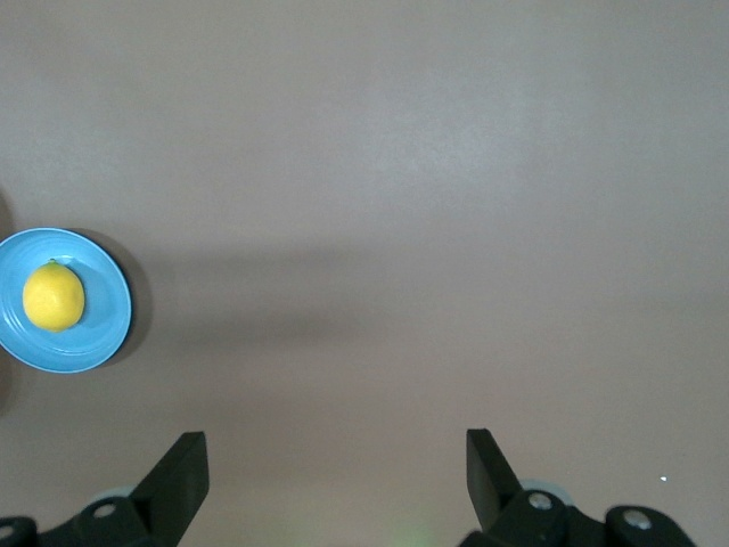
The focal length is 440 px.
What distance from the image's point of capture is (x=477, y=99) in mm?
551

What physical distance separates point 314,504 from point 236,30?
0.660 m

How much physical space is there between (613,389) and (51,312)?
0.752 metres

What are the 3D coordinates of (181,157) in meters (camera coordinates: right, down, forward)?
(-0.239, -0.152, 0.566)

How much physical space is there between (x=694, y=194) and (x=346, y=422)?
0.558m

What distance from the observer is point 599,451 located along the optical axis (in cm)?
63.7

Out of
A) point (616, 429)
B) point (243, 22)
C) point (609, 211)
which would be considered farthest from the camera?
point (616, 429)

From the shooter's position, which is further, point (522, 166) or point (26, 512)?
point (26, 512)

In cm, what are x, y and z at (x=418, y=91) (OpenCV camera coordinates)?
(6.4, -23.0, 55.0)

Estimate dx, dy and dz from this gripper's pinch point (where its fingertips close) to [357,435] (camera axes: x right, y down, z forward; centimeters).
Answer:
(-0.4, 17.2, 47.0)

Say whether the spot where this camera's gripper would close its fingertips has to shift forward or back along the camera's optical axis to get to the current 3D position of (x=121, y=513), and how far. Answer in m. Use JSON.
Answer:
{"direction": "back", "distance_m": 0.062}

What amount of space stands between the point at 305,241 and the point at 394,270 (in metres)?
0.124

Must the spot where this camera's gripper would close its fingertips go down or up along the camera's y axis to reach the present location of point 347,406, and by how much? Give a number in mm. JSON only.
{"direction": "down", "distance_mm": 126}

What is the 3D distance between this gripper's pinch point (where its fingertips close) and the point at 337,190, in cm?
44.3

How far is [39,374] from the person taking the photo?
620 mm

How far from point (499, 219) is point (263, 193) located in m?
0.310

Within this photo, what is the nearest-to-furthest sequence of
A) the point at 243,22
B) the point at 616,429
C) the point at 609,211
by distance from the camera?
the point at 243,22, the point at 609,211, the point at 616,429

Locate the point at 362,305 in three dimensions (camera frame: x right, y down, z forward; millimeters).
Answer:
(-6, 42, 600)

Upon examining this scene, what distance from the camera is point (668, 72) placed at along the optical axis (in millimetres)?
544

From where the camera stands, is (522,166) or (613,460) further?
(613,460)

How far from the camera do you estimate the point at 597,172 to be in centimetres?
56.6

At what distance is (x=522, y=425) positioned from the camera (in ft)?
2.067

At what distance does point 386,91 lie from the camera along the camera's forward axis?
550mm

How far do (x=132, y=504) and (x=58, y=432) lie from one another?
0.679 metres

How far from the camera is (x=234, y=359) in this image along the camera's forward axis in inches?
24.20

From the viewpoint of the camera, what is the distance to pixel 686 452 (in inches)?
25.05
